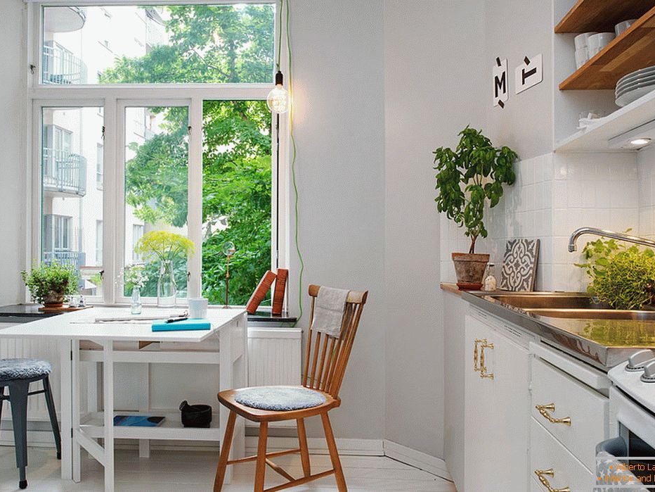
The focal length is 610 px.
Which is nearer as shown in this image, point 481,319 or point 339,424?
point 481,319

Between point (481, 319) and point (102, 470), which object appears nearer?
point (481, 319)

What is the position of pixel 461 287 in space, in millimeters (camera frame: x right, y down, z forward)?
(635, 197, 2897)

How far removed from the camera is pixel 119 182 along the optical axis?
13.0 ft

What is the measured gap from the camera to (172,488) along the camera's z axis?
3.04 m

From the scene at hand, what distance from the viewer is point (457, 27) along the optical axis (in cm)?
333

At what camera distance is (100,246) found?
3995 millimetres

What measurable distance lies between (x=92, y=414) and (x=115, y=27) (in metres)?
2.44

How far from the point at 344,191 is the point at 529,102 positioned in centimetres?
130

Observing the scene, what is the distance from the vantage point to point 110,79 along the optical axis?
399 cm

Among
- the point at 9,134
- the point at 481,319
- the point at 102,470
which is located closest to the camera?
the point at 481,319

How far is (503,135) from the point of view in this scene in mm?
3020

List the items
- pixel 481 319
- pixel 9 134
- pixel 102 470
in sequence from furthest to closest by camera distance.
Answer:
pixel 9 134 → pixel 102 470 → pixel 481 319

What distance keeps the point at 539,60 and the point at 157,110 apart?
96.2 inches

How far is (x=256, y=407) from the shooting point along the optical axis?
2.69 m

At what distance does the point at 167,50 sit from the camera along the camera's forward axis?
3969mm

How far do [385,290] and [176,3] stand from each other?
89.8 inches

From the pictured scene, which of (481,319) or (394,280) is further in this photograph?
(394,280)

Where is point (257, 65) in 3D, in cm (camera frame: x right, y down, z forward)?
(-45, -116, 393)

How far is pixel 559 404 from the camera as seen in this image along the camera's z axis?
1.37 meters

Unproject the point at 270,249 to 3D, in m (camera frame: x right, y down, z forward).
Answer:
(-0.37, 0.02, 3.90)

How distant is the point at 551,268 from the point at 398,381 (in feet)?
4.23

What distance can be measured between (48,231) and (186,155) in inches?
41.4
